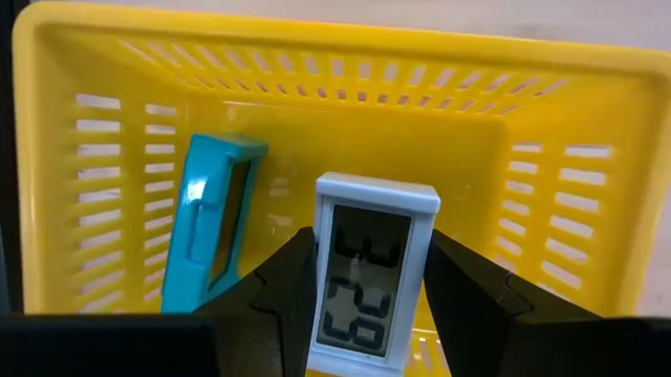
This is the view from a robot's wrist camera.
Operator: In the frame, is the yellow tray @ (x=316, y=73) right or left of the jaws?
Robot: left
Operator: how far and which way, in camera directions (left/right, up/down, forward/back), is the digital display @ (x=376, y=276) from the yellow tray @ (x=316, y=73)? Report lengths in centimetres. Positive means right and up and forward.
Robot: 1.7, -5.8, 0.2
